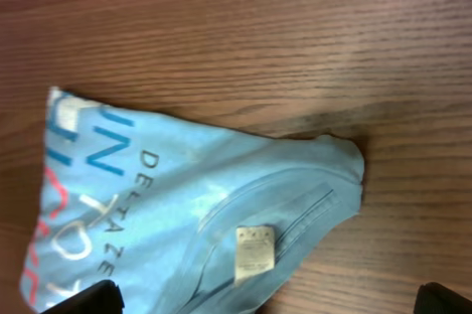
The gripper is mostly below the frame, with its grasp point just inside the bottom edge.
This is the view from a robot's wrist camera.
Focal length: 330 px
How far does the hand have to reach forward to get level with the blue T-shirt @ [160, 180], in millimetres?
155 millimetres more.
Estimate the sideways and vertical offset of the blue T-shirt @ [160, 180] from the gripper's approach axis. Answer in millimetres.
Move 83 millimetres to the left and 33 millimetres down.
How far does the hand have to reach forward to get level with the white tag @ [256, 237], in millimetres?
120 millimetres more.
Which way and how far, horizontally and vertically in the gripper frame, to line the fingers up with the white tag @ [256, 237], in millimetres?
The sideways and vertical offset from the gripper's axis to the white tag @ [256, 237] is 9 millimetres to the left and 60 millimetres down.
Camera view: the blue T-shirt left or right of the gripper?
Left, I think.
